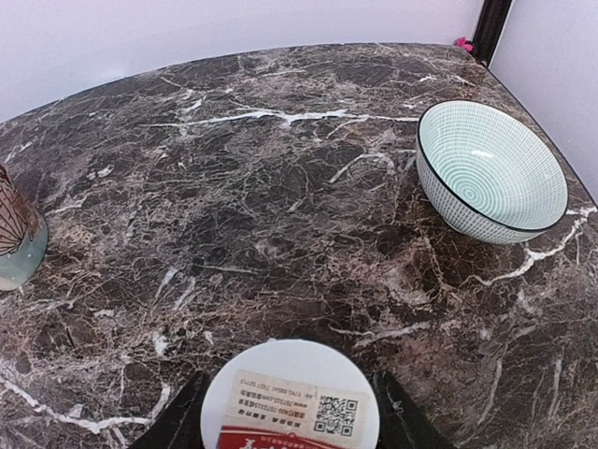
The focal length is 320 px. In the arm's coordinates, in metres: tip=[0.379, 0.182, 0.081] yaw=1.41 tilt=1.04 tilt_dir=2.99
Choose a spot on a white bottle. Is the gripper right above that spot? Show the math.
White bottle: pixel (291, 407)
Spot straight below the gripper: (291, 388)
Gap right in the picture ~ 0.001 m
Gap up in the picture ~ -0.008 m
Picture right, in the arm's axes = (cos(yaw), sin(yaw)) = (cos(1.41), sin(1.41)) = (0.160, 0.987)
Picture up, in the arm's axes = (-sin(yaw), cos(yaw)) = (-0.987, 0.160)
Move = gap right * picture right + gap up * picture up = 0.001 * (0.160, 0.987) + (-0.008) * (-0.987, 0.160) = (0.008, 0.000) m
Goal = tip + move = (0.379, 0.182) + (0.008, 0.000) = (0.387, 0.182) m
Distance to move = sqrt(0.008**2 + 0.000**2) = 0.008 m
Lined up (within 0.02 m)? 0.008 < 0.02, so yes
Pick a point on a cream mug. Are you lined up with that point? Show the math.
Cream mug: pixel (17, 238)
Spot straight below the gripper: (291, 388)
Gap right in the picture ~ -0.197 m
Gap up in the picture ~ 0.078 m
Picture right, in the arm's axes = (cos(yaw), sin(yaw)) = (cos(1.41), sin(1.41)) = (0.160, 0.987)
Picture up, in the arm's axes = (-sin(yaw), cos(yaw)) = (-0.987, 0.160)
Move = gap right * picture right + gap up * picture up = -0.197 * (0.160, 0.987) + 0.078 * (-0.987, 0.160) = (-0.109, -0.182) m
Goal = tip + move = (0.379, 0.182) + (-0.109, -0.182) = (0.270, 0.000) m
Distance to move = sqrt((-0.109)**2 + (-0.182)**2) = 0.212 m
Lined up (within 0.02 m)? 0.212 >= 0.02, so no
